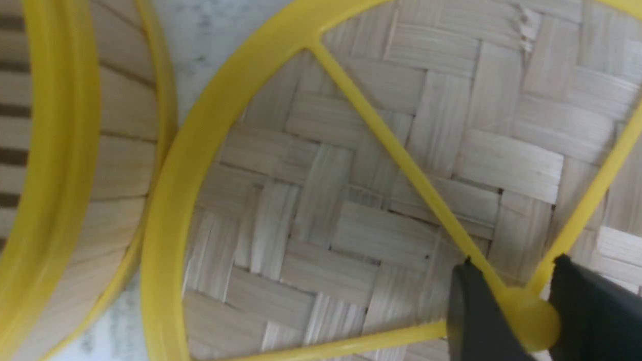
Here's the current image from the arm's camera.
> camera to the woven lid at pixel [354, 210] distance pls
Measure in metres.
Depth: 0.139 metres.
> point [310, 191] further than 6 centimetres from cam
Yep
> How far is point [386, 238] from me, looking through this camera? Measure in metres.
About 0.138 metres.
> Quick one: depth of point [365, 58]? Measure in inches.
Around 5.7 inches.
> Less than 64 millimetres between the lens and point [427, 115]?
Nope
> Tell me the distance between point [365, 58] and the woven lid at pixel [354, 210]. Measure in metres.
0.047 metres or so.
